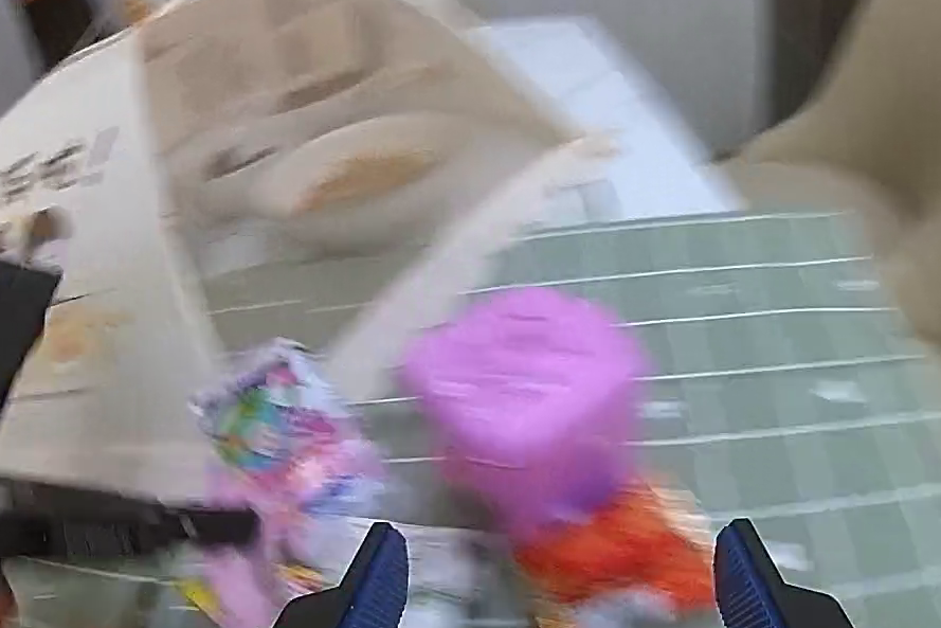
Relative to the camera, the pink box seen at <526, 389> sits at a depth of 24.2 centimetres.
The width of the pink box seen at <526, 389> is 8.5 centimetres.
